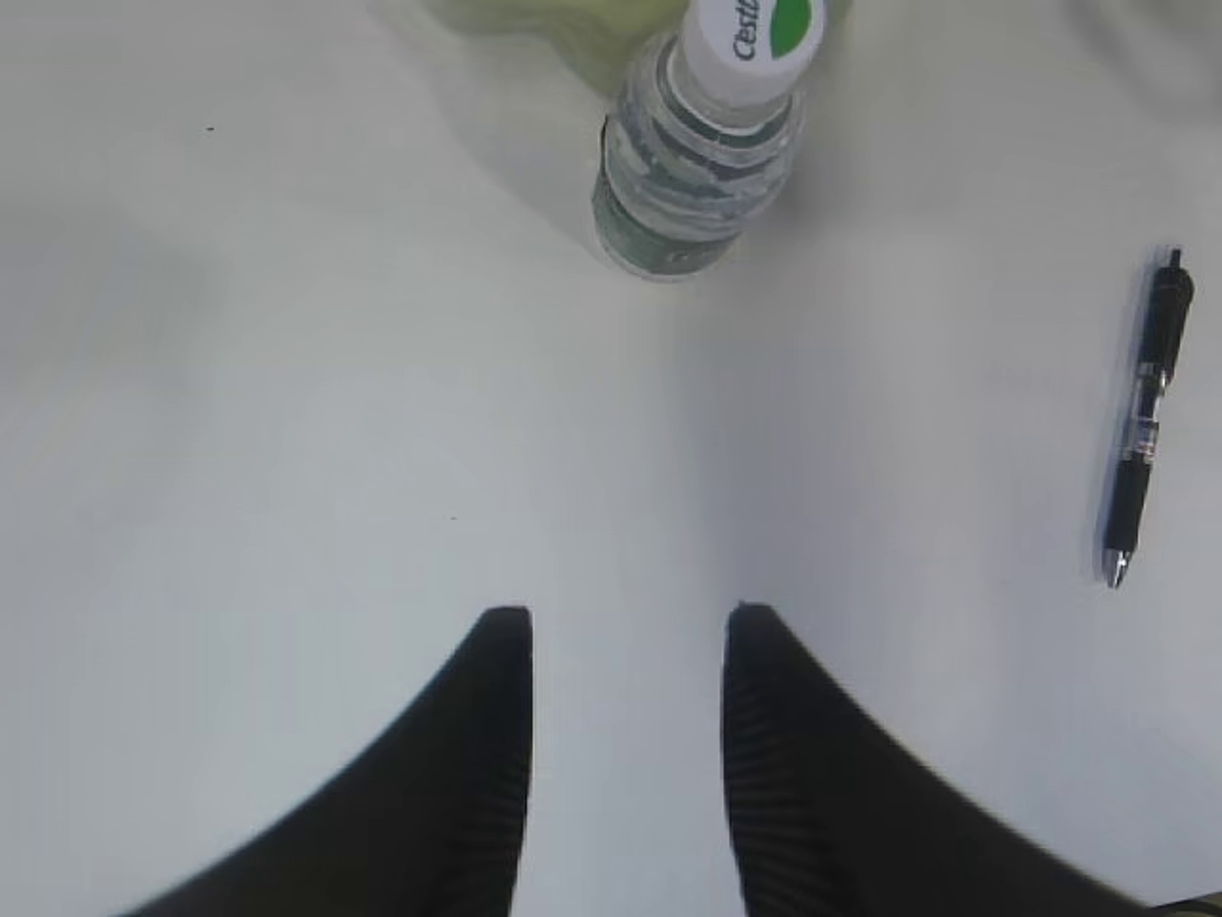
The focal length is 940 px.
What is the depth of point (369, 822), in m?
0.073
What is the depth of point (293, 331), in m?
0.386
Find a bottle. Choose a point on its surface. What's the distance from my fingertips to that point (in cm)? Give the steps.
Where the fingertips would meet: at (632, 704), depth ≈ 12.0 cm
Bottle: at (701, 132), depth ≈ 25.6 cm
Forward = object depth - fingertip depth = 25.6 - 12.0 = 13.6 cm
Right of the fingertips ≈ 2.2 cm
Down from the fingertips ≈ -11.6 cm
Total distance = √(forward² + right² + down²) = √(13.6² + 2.2² + (-11.6)²) = 18.0 cm
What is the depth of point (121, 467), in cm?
37.9
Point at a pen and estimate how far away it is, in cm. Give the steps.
Pixel: (1173, 285)
Edges: (1107, 578), (1181, 250)
Size in the image = √((1181 - 1107)² + (578 - 250)²) = 336 px
Real size ≈ 14.6 cm
Distance from the camera = focal length · real size / size in the image = 940 · 14.6 / 336 = 40.8 cm
